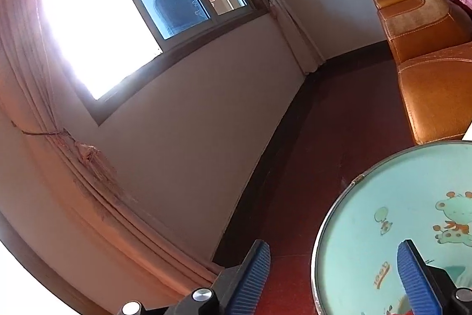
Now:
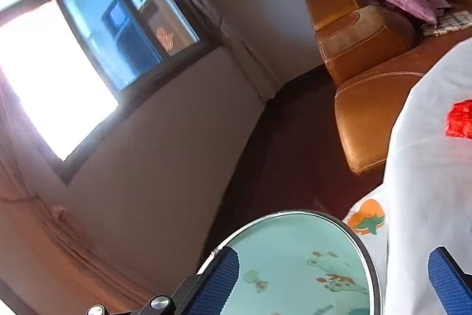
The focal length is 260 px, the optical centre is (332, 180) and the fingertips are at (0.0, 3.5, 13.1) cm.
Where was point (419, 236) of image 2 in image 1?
out of view
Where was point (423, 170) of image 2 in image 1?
out of view
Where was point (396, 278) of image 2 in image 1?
out of view
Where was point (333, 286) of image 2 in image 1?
[442, 236]
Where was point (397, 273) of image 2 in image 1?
out of view
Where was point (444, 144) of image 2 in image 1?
out of view
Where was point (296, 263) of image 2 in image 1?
[424, 204]
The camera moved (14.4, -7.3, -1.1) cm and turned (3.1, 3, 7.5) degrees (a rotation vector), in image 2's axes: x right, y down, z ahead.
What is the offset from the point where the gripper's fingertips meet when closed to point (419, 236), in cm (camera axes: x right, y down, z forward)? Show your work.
Same point in image 1: out of view, so can't triangulate
Estimated depth ≈ 15.3 cm
Right of the camera ≈ 5.4 cm
Down from the camera ≈ 3.5 cm
Offset = (right, down, depth) − fingertips = (5.4, 3.5, 15.3) − (0.0, 3.5, 13.1) = (5.4, 0.0, 2.2) cm
Is that point where the fingertips would close? no
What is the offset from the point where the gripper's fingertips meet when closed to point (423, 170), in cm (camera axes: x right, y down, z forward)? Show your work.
Same point in image 1: out of view, so can't triangulate
Estimated depth ≈ 19.2 cm
Right of the camera ≈ 7.0 cm
Down from the camera ≈ -0.8 cm
Offset = (right, down, depth) − fingertips = (7.0, -0.8, 19.2) − (0.0, 3.5, 13.1) = (7.0, -4.3, 6.1) cm
Is that point where the fingertips would close? no
